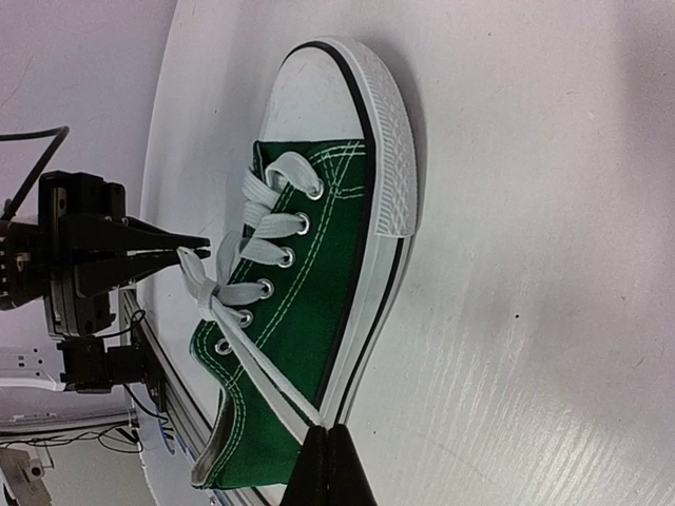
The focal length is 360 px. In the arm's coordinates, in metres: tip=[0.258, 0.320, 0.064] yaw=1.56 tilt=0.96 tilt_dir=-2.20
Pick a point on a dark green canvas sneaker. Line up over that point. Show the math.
Dark green canvas sneaker: at (296, 306)
Going straight down, the gripper lands at: (460, 380)
Error right in the image ≈ -0.062 m
Error up in the image ≈ 0.029 m
Image right, in the arm's axes = (cos(yaw), sin(yaw)) = (cos(1.56), sin(1.56)) = (0.011, 1.000)
Image up, in the arm's axes = (-sin(yaw), cos(yaw)) = (-1.000, 0.011)
Move = error right · image right + error up · image up = -0.062 · (0.011, 1.000) + 0.029 · (-1.000, 0.011) = (-0.030, -0.062) m
New position = tip + move = (0.258, 0.320) + (-0.030, -0.062) = (0.228, 0.258) m
Length of the move = √((-0.030)² + (-0.062)²) = 0.069 m
Already lined up (within 0.02 m)? 0.069 ≥ 0.02, so no
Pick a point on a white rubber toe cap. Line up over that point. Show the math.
White rubber toe cap: at (310, 108)
Going straight down, the gripper lands at: (460, 380)
Error right in the image ≈ -0.042 m
Error up in the image ≈ 0.115 m
Image right, in the arm's axes = (cos(yaw), sin(yaw)) = (cos(1.56), sin(1.56)) = (0.011, 1.000)
Image up, in the arm's axes = (-sin(yaw), cos(yaw)) = (-1.000, 0.011)
Move = error right · image right + error up · image up = -0.042 · (0.011, 1.000) + 0.115 · (-1.000, 0.011) = (-0.115, -0.041) m
New position = tip + move = (0.258, 0.320) + (-0.115, -0.041) = (0.143, 0.279) m
Length of the move = √((-0.115)² + (-0.041)²) = 0.122 m
Already lined up (within 0.02 m)? 0.122 ≥ 0.02, so no
